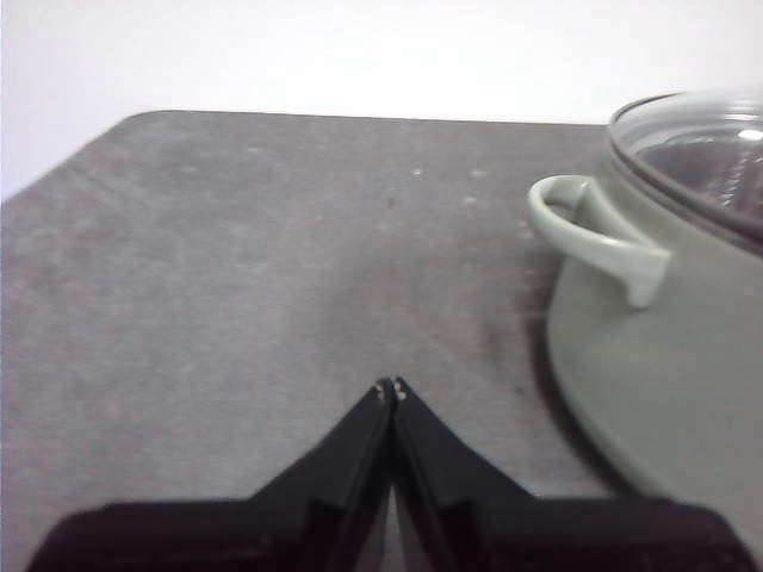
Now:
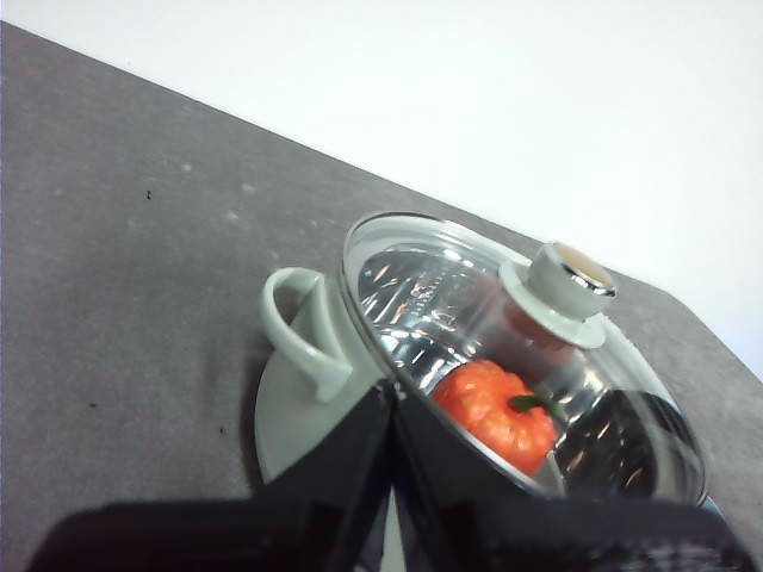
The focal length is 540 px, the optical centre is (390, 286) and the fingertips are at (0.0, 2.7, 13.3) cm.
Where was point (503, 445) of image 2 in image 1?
out of view
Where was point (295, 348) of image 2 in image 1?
[587, 242]
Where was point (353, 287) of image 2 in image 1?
[642, 165]
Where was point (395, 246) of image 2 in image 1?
[675, 138]
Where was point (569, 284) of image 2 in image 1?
out of view
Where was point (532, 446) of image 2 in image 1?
out of view
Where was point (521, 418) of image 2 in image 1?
out of view
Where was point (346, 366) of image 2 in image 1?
[660, 251]
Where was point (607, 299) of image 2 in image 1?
out of view
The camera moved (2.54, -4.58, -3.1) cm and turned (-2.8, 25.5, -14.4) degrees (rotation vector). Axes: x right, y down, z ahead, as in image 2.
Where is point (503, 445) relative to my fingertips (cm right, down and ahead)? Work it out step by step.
In image 1: out of view, so can't triangulate
Depth by eye ≈ 30.0 cm
Right of the camera = (x − centre x) × depth ÷ focal length = (503 − 390) × 30.0 ÷ 540 = 6.3 cm
Down from the camera = (y − centre y) × depth ÷ focal length = (445 − 286) × 30.0 ÷ 540 = 8.8 cm
From the fingertips = (right, down, depth) − fingertips = (6.3, 8.8, 30.0) − (0.0, 2.7, 13.3) = (6.3, 6.1, 16.7) cm
Between the fingers? no
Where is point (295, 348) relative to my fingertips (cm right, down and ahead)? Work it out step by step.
In image 1: (587, 242)
Lens distortion: small
Without the rotation = (587, 242) rotated by (2.8, -25.5, 14.4) degrees = (349, 237)
Parallax in y = 237 − 348 = -111 px
Pixels from centre = 237 − 286 = -49 px
Depth = (focal length × move down − pixels from centre × move ahead) ÷ parallax = (540 × (-4.58) − (-49) × (-3.1)) ÷ (-111) = (-2473.2 − 151.9) ÷ (-111) = -2625.1 ÷ (-111) = 23.6 cm
Right of the camera = (x − centre x) × depth ÷ focal length = (295 − 390) × 23.6 ÷ 540 = -4.2 cm
Down from the camera = (y − centre y) × depth ÷ focal length = (348 − 286) × 23.6 ÷ 540 = 2.7 cm
From the fingertips = (right, down, depth) − fingertips = (-4.2, 2.7, 23.6) − (0.0, 2.7, 13.3) = (-4.2, 0.0, 10.3) cm
Between the fingers? no
